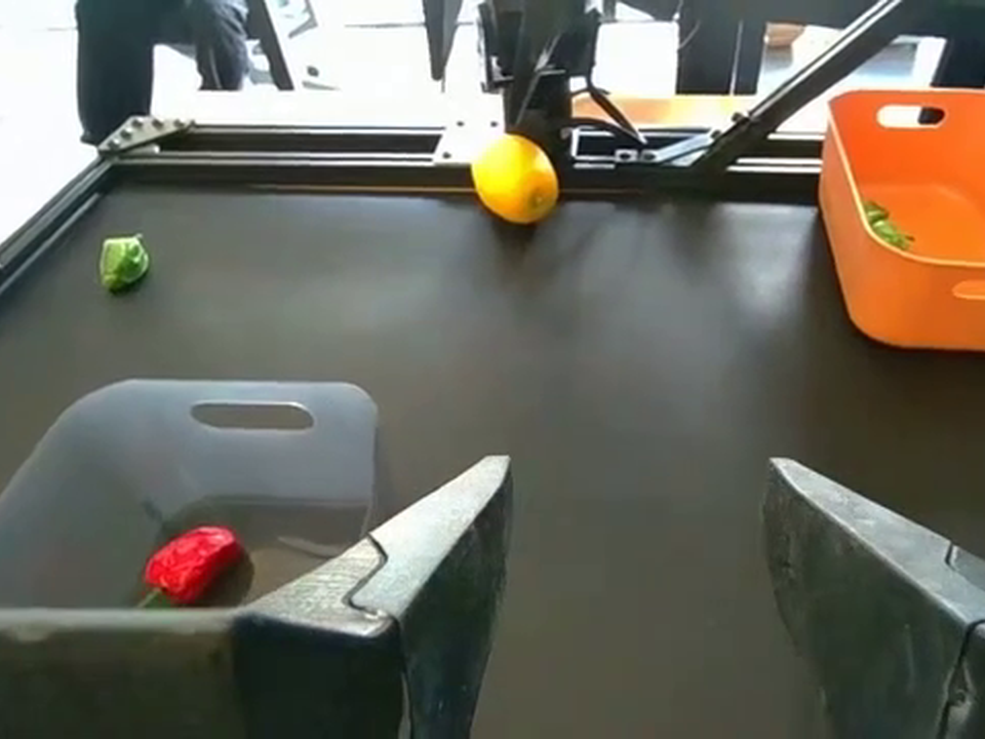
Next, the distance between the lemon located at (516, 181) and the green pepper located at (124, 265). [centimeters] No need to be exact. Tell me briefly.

Straight-line distance, the lemon located at (516, 181) to the green pepper located at (124, 265): 28cm.

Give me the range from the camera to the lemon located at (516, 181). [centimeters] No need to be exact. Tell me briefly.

The camera sees the lemon located at (516, 181) at a depth of 48cm.

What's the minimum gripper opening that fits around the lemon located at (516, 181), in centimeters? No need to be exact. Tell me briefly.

For the lemon located at (516, 181), the width is 7cm.

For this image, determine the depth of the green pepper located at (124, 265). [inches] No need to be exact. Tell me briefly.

The green pepper located at (124, 265) sits 18in from the camera.

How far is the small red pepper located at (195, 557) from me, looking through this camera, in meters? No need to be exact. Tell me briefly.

The z-distance from the camera to the small red pepper located at (195, 557) is 0.30m.

